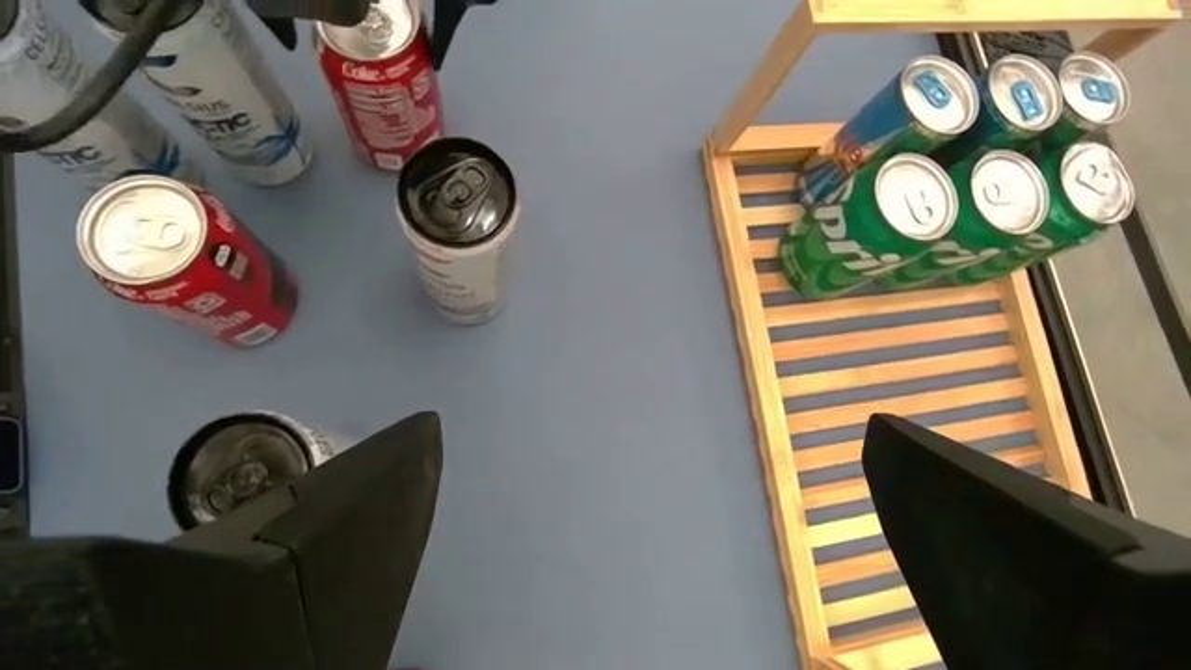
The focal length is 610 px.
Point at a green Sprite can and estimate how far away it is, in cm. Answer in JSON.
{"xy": [886, 214], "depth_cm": 34.5}
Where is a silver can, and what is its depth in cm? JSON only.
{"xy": [456, 188], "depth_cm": 27.6}
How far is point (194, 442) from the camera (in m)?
0.23
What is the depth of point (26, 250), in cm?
37.1
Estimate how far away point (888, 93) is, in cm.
36.8
